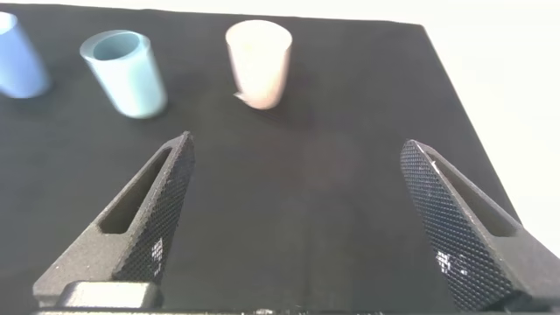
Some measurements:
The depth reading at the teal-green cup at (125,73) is 350 mm.
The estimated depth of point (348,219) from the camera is 325 mm.
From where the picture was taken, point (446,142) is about 396 mm away.
